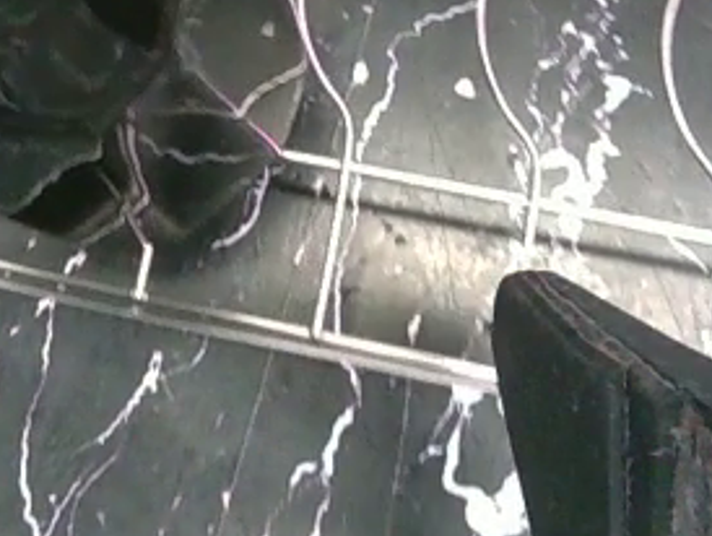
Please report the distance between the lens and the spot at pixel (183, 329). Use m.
0.260 metres.
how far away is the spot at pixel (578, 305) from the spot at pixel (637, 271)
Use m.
0.133 metres.
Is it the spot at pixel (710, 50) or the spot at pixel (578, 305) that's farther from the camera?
The spot at pixel (710, 50).
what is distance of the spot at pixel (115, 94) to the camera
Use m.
0.130 metres.
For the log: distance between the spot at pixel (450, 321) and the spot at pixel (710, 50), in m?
0.092 metres.
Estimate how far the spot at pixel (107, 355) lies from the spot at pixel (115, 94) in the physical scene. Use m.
0.142 metres.
